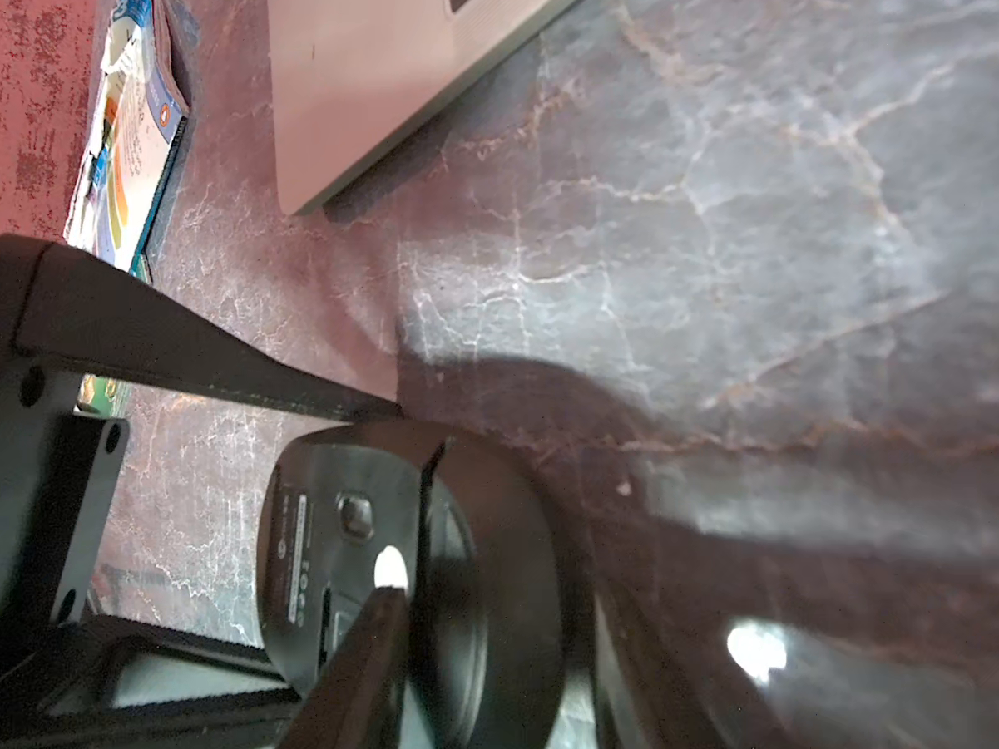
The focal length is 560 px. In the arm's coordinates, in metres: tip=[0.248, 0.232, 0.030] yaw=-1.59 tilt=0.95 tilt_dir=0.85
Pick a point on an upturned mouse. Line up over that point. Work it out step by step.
Upturned mouse: at (481, 529)
Where the gripper would land: (495, 618)
Offset right in the image ≈ 0.003 m
Offset up in the image ≈ 0.015 m
Image right, in the arm's axes = (cos(yaw), sin(yaw)) = (cos(-1.59), sin(-1.59)) = (-0.019, -1.000)
Image up, in the arm's axes = (-sin(yaw), cos(yaw)) = (1.000, -0.019)
Move = offset right · image right + offset up · image up = 0.003 · (-0.019, -1.000) + 0.015 · (1.000, -0.019) = (0.015, -0.003) m
Goal = tip + move = (0.248, 0.232) + (0.015, -0.003) = (0.263, 0.229) m
Length of the move = √(0.015² + (-0.003)²) = 0.015 m
Lined up before moving (within 0.02 m)? 0.015 < 0.02, so yes
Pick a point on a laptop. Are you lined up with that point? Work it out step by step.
Laptop: at (359, 27)
Where the gripper would land: (495, 618)
Offset right in the image ≈ -0.067 m
Offset up in the image ≈ 0.129 m
Image right, in the arm's axes = (cos(yaw), sin(yaw)) = (cos(-1.59), sin(-1.59)) = (-0.019, -1.000)
Image up, in the arm's axes = (-sin(yaw), cos(yaw)) = (1.000, -0.019)
Move = offset right · image right + offset up · image up = -0.067 · (-0.019, -1.000) + 0.129 · (1.000, -0.019) = (0.130, 0.065) m
Goal = tip + move = (0.248, 0.232) + (0.130, 0.065) = (0.378, 0.297) m
Length of the move = √(0.130² + 0.065²) = 0.145 m
Lined up (within 0.02 m)? 0.145 ≥ 0.02, so no
